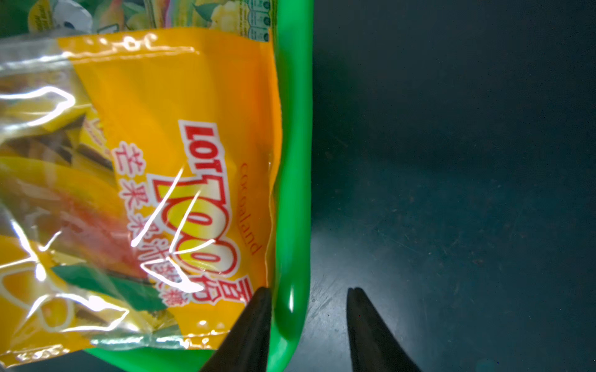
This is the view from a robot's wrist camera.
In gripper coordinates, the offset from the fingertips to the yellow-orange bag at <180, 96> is five centimetres to the left, eight centimetres up and two centimetres forward.
